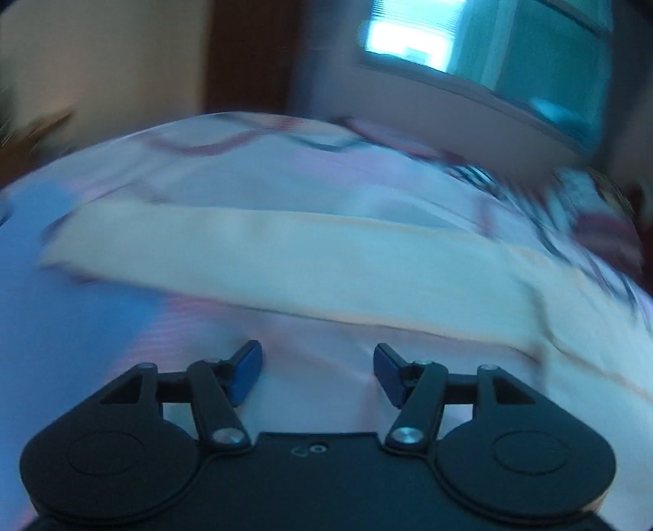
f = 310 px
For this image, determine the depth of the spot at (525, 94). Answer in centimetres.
roughly 126.9cm
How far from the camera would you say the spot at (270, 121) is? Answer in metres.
roughly 0.435m
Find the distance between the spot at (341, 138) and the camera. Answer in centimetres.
roughly 44.3cm
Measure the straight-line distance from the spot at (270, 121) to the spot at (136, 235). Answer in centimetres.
roughly 33.1cm
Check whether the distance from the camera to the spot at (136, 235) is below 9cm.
no
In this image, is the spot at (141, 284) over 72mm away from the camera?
yes
